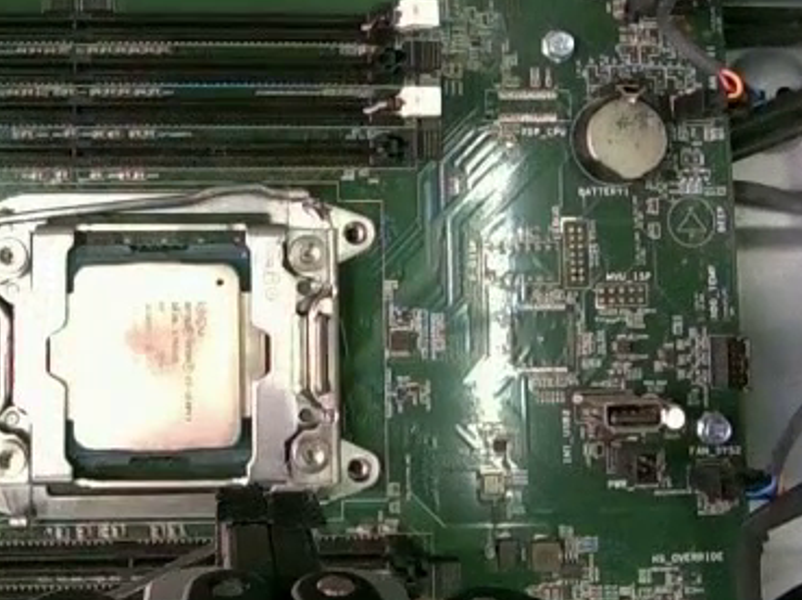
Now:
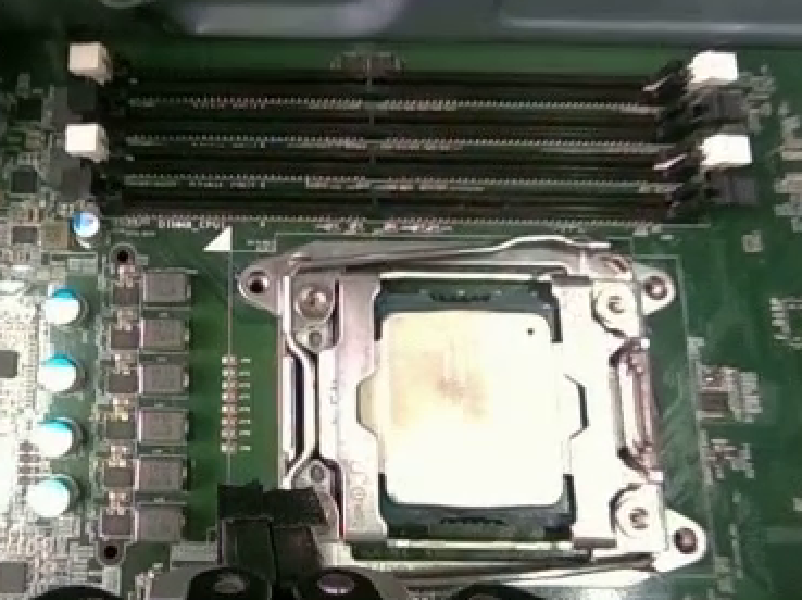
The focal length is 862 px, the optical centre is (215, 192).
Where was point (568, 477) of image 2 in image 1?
[247, 419]
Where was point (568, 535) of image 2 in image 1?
[245, 472]
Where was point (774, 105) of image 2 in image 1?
[496, 41]
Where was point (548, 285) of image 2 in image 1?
[243, 235]
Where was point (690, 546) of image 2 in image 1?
[363, 475]
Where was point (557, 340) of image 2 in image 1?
[246, 289]
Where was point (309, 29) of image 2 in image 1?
out of view
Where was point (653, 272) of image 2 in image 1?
[354, 218]
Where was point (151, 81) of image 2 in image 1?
out of view
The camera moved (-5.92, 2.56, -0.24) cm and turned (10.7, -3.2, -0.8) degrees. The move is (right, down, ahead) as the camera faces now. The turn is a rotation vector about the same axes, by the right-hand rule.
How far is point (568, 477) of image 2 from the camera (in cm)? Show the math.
Match in image 1: (247, 419)
Lens distortion: small
Without the rotation = (247, 419) rotated by (-10.7, 3.2, 0.8) degrees = (295, 604)
Parallax in x = 295 − 568 = -273 px
Pixels from centre = 295 − 215 = 80 px
Depth = (focal length × move right − pixels from centre × move ahead) ÷ parallax = (862 × (-5.92) − 80 × (-0.24)) ÷ (-273) = (-5103.04 − (-19.2)) ÷ (-273) = -5083.84 ÷ (-273) = 18.6 cm
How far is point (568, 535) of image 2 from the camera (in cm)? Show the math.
Match in image 1: (245, 472)
Lens distortion: small
Without the rotation = (245, 472) rotated by (-10.7, 3.2, 0.8) degrees = (293, 666)
Parallax in x = 293 − 568 = -275 px
Pixels from centre = 293 − 215 = 78 px
Depth = (focal length × move right − pixels from centre × move ahead) ÷ parallax = (862 × (-5.92) − 78 × (-0.24)) ÷ (-275) = (-5103.04 − (-18.72)) ÷ (-275) = -5084.32 ÷ (-275) = 18.5 cm
